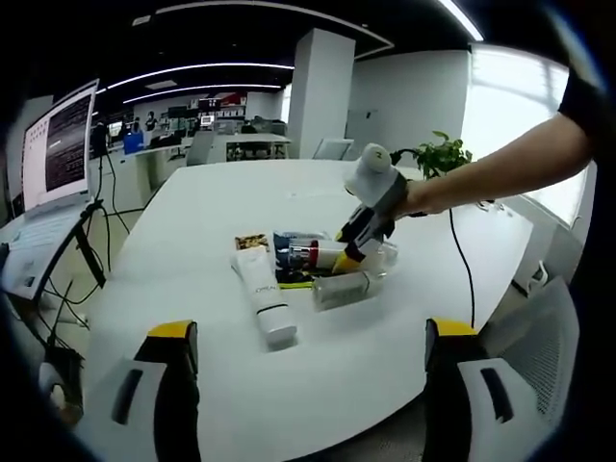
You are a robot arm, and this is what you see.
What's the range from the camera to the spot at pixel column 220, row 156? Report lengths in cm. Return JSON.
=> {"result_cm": 210.5}
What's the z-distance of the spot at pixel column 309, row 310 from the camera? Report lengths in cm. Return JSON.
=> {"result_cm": 27.3}
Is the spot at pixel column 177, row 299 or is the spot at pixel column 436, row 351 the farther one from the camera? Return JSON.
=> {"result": "spot at pixel column 177, row 299"}
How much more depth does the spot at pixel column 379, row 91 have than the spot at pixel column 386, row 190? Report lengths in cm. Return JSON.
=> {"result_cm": 255.2}
